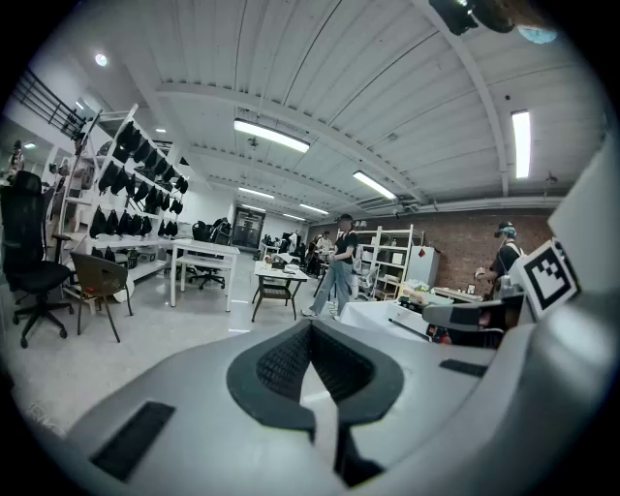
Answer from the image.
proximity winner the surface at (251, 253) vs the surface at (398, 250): The surface at (398, 250).
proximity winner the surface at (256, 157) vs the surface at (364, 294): The surface at (256, 157).
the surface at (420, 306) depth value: 0.51 m.
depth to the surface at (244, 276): 3.35 m.
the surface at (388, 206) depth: 3.84 m.
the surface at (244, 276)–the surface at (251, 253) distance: 1.86 m.
